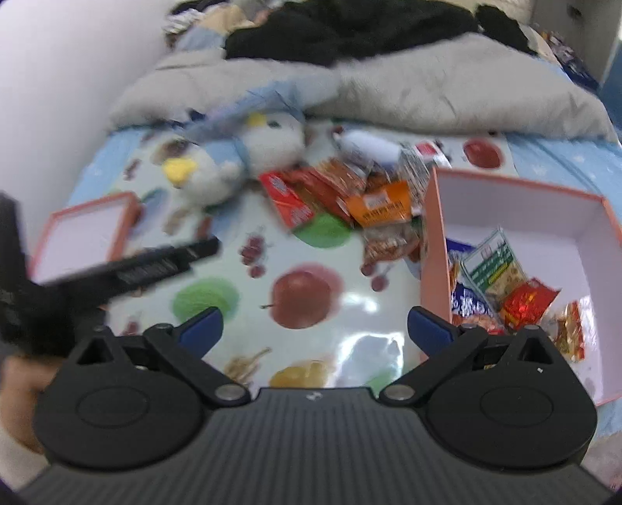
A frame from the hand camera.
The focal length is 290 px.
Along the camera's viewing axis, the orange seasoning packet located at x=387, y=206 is forty centimetres out.
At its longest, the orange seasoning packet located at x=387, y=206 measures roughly nine centimetres.
